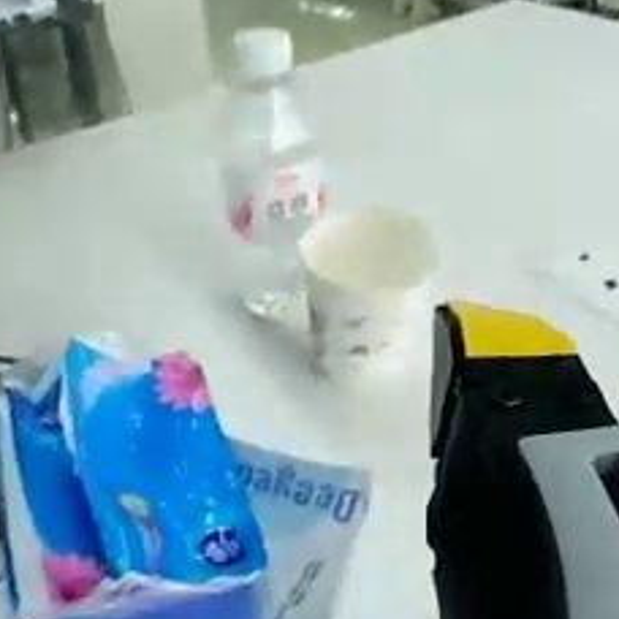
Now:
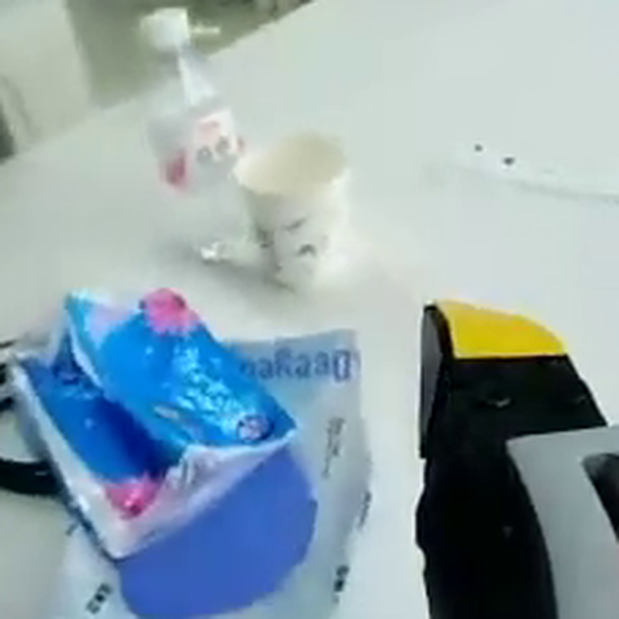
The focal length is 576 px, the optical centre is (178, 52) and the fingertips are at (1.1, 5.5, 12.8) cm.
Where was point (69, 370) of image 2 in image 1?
[52, 416]
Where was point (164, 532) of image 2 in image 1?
out of view
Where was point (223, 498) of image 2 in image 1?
[159, 613]
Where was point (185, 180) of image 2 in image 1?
[250, 229]
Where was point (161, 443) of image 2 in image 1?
[108, 546]
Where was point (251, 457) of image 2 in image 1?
[203, 586]
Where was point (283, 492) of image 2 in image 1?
out of view
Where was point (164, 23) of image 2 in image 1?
[262, 47]
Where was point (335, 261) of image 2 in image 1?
[388, 364]
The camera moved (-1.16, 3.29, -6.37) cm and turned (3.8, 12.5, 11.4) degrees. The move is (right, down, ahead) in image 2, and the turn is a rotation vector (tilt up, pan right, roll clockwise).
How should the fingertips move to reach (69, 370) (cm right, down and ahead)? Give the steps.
Same point in image 1: (52, 416)
Lens distortion: too large to triangulate
Depth by eye: about 26.3 cm
Right of the camera: about -5.7 cm
Down from the camera: about 16.6 cm
Offset = (right, down, depth) - fingertips = (-5.7, 16.6, 26.3) - (1.1, 5.5, 12.8) = (-6.8, 11.1, 13.5) cm
Between the fingers? no
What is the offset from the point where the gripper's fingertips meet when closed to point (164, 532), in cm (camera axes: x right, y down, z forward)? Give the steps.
Same point in image 1: out of view, so can't triangulate
Depth by eye: about 17.6 cm
Right of the camera: about -0.6 cm
Down from the camera: about 19.9 cm
Offset = (right, down, depth) - fingertips = (-0.6, 19.9, 17.6) - (1.1, 5.5, 12.8) = (-1.7, 14.4, 4.8) cm
Between the fingers? no
